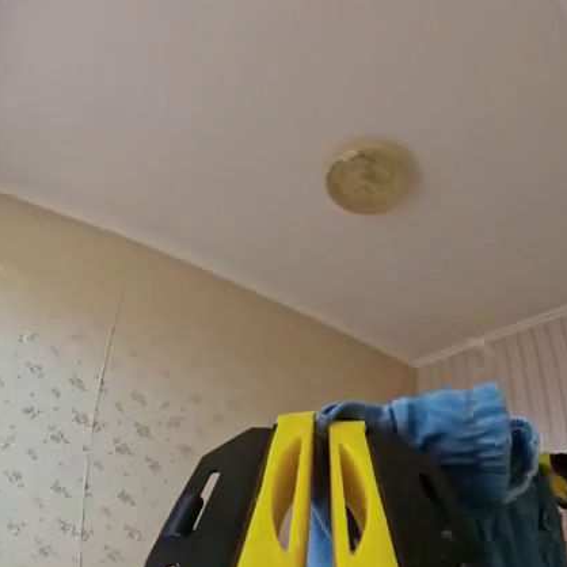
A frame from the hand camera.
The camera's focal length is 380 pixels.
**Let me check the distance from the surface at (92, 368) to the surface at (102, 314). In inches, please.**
approx. 12.8 in

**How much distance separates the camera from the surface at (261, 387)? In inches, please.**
approx. 95.5 in

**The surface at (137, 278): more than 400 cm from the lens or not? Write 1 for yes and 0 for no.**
0

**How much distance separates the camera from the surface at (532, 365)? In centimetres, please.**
approx. 249.7 cm

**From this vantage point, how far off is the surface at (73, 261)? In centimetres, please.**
approx. 214.7 cm

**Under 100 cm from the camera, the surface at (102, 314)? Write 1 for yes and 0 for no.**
0

